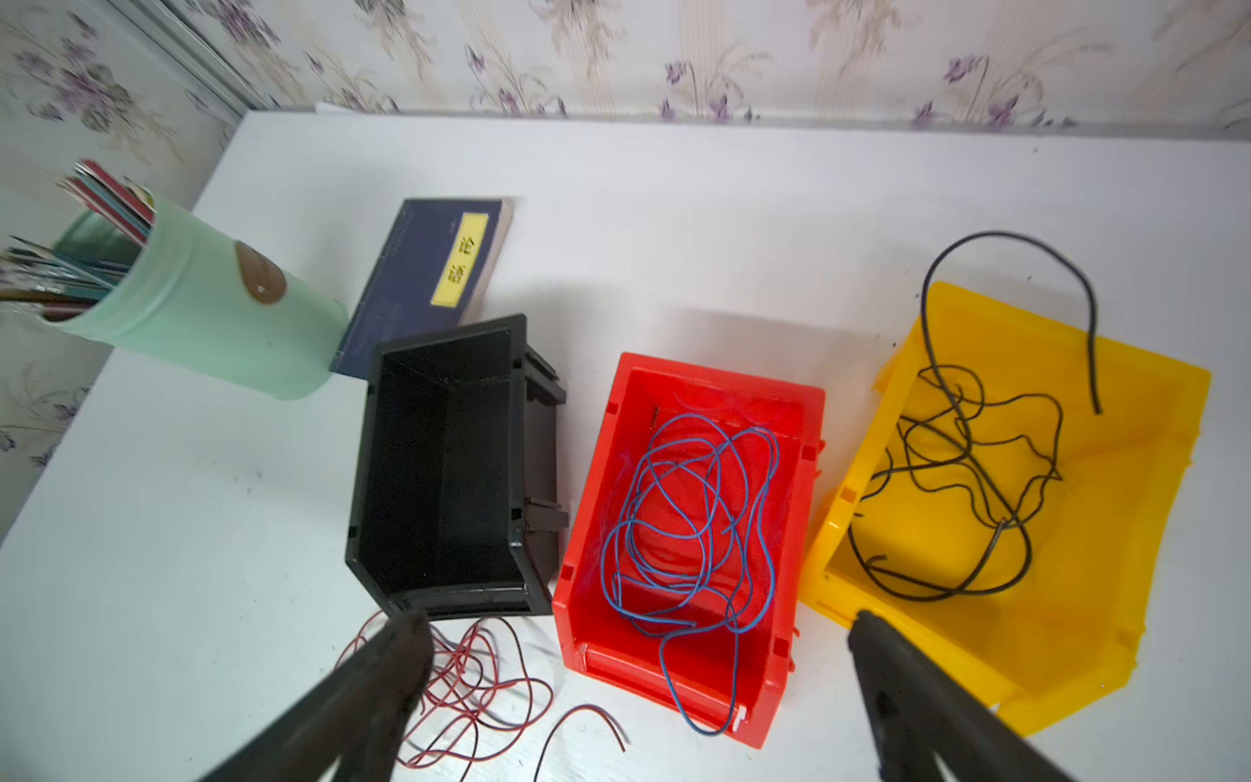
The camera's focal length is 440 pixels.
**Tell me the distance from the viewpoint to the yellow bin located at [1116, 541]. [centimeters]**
19.8 centimeters

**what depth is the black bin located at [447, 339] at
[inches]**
11.9 inches

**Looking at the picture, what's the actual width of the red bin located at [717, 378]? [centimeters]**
11.7 centimeters

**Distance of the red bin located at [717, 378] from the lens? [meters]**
0.250 meters

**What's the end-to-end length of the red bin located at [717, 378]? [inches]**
7.1 inches

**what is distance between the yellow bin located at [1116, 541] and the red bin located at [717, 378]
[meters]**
0.191 meters

